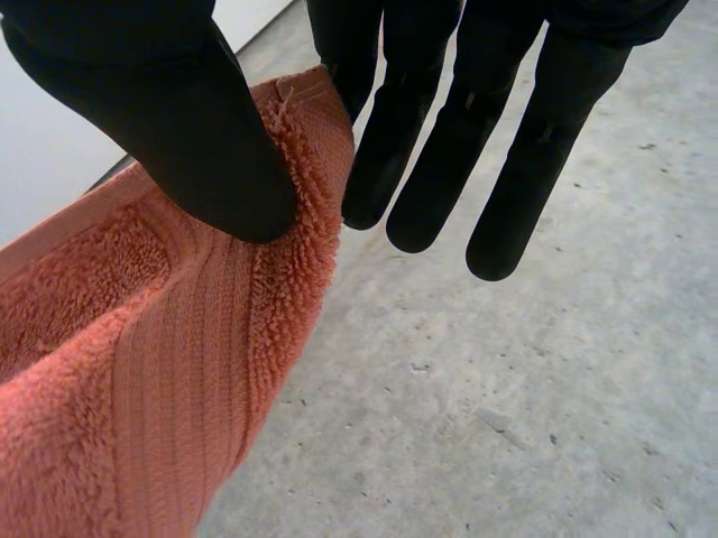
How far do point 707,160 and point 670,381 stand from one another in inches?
14.63

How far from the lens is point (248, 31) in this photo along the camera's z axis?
1004mm

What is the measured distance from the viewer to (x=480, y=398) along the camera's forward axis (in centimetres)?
60.6

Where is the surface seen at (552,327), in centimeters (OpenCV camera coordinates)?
(28.2, 8.9, 62.8)

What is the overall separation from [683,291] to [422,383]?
0.386 metres

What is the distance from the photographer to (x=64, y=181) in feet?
3.047

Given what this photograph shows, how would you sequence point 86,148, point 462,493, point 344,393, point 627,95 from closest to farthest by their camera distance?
point 462,493
point 344,393
point 627,95
point 86,148

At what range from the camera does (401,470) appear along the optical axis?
58.7cm

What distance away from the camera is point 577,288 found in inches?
25.45

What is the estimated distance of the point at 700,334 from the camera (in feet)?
1.904

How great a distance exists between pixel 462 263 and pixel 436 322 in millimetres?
106

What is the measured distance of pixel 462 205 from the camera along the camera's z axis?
2.468 ft

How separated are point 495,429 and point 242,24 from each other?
964mm

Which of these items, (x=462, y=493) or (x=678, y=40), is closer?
(x=462, y=493)

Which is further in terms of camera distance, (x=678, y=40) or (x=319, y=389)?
(x=678, y=40)

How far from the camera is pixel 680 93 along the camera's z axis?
764 millimetres

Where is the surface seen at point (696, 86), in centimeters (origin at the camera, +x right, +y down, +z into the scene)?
(59.5, -31.2, 76.4)

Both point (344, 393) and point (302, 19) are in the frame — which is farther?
point (302, 19)

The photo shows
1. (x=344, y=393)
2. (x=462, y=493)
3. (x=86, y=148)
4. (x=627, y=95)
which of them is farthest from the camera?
(x=86, y=148)

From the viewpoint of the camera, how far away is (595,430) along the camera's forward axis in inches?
22.03

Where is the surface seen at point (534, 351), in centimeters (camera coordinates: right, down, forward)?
(25.2, 12.1, 61.9)

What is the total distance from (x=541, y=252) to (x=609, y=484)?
325mm

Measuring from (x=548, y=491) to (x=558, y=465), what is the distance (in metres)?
0.034
